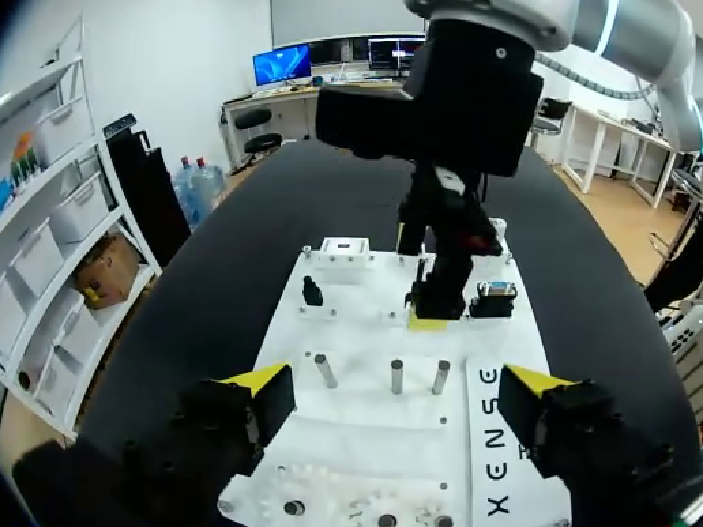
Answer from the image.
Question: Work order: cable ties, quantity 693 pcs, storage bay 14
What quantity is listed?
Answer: The quantity listed is 693 pcs.

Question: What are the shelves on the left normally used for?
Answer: They are normally used for storing and organizing things.

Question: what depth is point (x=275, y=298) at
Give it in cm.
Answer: Around 30.2 centimeters.

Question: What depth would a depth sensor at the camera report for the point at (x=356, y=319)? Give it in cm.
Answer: Around 26.1 centimeters.

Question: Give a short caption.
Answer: Robot arm over a white task board

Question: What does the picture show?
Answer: A robot arm reaches over a white board with metal pegs and connectors on a black table, with desks, monitors and storage shelves around the room.

